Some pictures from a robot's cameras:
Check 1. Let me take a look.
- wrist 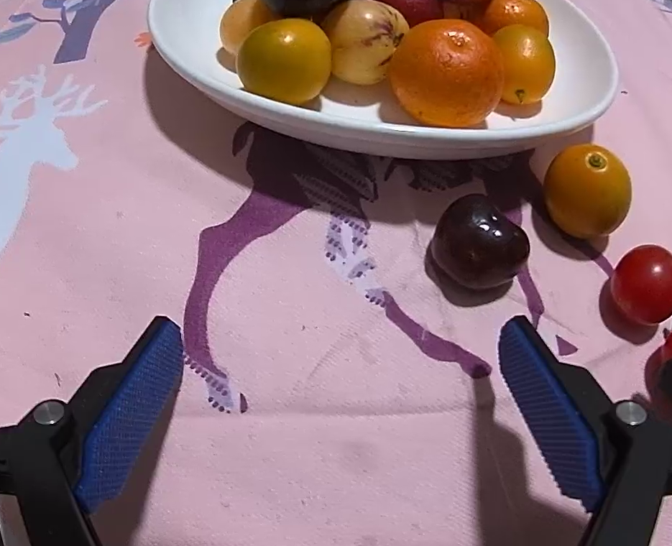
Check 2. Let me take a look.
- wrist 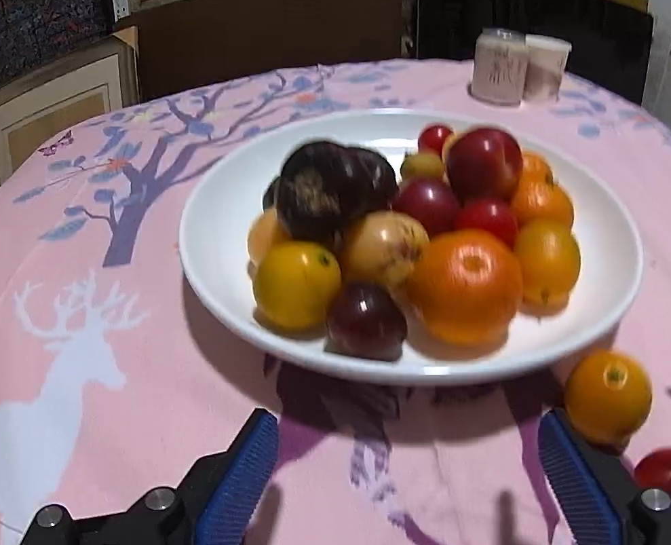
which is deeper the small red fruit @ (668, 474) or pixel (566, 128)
Pixel (566, 128) is further.
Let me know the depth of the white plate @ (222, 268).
I'd say 8.2 inches.
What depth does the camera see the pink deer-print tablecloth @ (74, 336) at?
Close to 7.9 inches.
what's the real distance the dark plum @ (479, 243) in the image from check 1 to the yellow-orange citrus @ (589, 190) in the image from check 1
Roughly 1.9 inches.
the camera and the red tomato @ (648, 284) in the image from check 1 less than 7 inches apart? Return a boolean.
True
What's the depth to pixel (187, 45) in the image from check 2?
42.9 inches from the camera.
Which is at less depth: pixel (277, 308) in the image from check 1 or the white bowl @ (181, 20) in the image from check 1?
Pixel (277, 308) in the image from check 1, by the look of it.
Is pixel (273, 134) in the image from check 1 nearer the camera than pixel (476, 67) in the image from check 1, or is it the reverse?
Pixel (476, 67) in the image from check 1 is closest.
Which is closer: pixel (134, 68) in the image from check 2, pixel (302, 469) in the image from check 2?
Pixel (302, 469) in the image from check 2, by the look of it.
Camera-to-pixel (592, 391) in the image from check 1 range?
3.2 inches, roughly.
